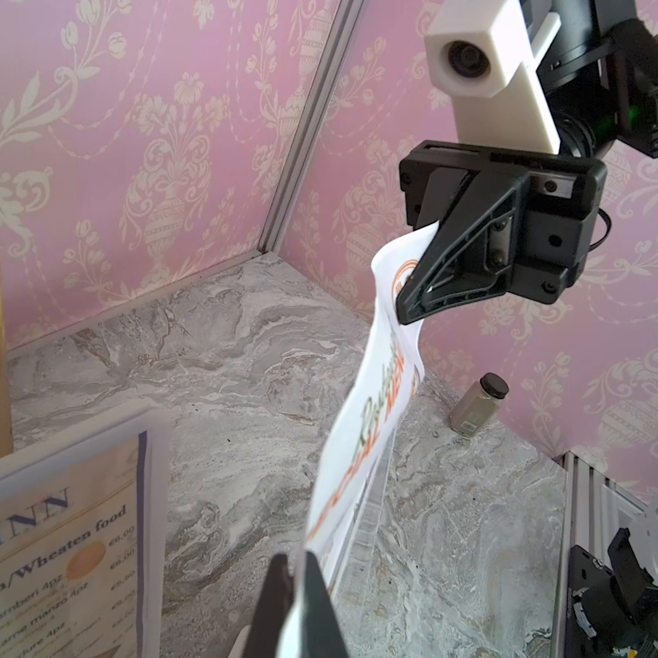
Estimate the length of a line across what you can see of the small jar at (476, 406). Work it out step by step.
Real span ≈ 11.6 cm
Edges: (453, 430), (503, 380)
Span in the image = √((503 - 453)² + (430 - 380)²) = 71 px
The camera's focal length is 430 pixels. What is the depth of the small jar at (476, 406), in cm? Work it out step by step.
Depth = focal length · real span / span in the image = 430 · 11.6 / 71 = 70.3 cm
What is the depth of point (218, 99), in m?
0.620
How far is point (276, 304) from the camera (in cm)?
82.4
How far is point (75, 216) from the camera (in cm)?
53.0
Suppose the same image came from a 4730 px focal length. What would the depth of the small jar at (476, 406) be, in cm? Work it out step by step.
Depth = focal length · real span / span in the image = 4730 · 11.6 / 71 = 772.8 cm
